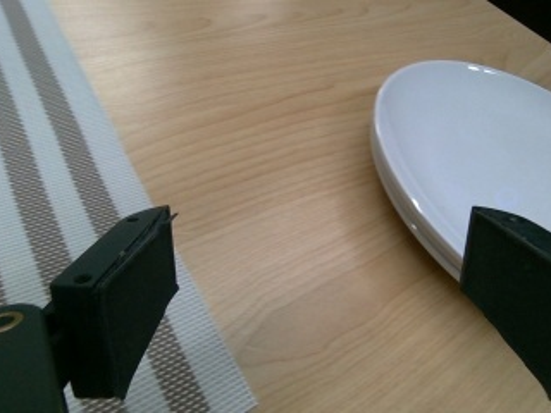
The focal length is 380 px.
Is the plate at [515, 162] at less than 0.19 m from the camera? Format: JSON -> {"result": false}
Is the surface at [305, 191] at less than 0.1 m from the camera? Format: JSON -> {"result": false}
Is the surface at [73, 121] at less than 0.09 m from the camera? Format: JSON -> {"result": false}
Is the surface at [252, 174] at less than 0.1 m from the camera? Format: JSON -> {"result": false}
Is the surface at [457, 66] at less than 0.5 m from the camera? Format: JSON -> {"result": true}
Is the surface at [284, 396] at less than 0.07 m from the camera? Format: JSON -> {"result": false}
